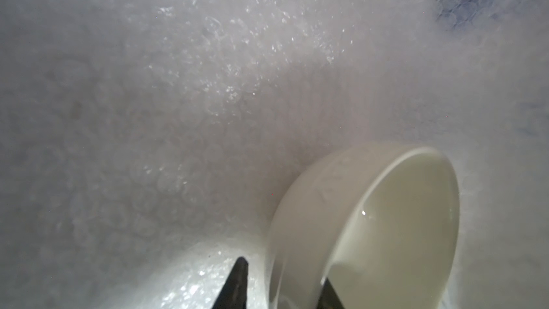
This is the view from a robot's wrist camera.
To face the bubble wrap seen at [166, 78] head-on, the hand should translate 1.7in to the left and 2.8in up.
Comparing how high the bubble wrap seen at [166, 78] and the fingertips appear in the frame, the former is higher.
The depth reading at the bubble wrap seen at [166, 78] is 3.5in.
